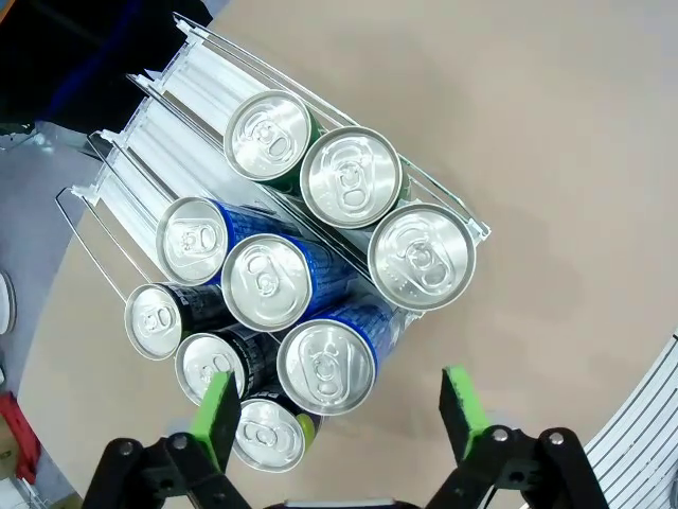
From the lens, the silver can tops near [328, 177] is about 18.9 cm away.
distance from the surface at [203, 336] to the silver can tops near [328, 177] is roughly 12.5 cm
The camera is separated from the surface at [220, 245] by 20.3 cm.
Between the surface at [203, 336] and the surface at [523, 126], the object deeper in the scene is the surface at [523, 126].
In terms of distance to the camera, between the surface at [34, 274] and the surface at [635, 189] the larger belongs to the surface at [34, 274].
The 3D distance between the surface at [220, 245] and the surface at [264, 138] comes to 6.3 cm.
